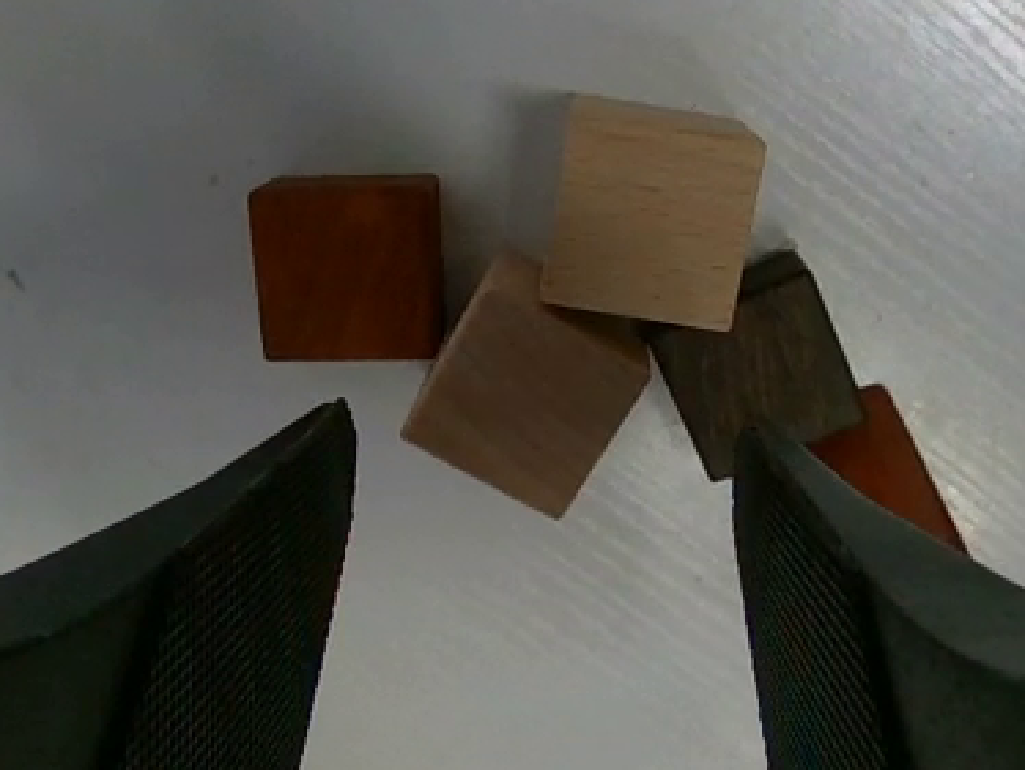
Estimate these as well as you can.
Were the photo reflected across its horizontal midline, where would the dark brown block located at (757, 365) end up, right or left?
Right.

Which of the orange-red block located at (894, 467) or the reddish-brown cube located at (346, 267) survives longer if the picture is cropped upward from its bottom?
The reddish-brown cube.

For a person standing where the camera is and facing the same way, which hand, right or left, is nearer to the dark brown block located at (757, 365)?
Right.

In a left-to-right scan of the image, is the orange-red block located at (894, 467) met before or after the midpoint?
After.

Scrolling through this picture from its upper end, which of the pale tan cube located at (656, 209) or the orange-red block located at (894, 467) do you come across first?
The pale tan cube.

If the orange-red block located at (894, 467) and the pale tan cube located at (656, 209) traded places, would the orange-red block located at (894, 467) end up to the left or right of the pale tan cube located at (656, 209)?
Left.

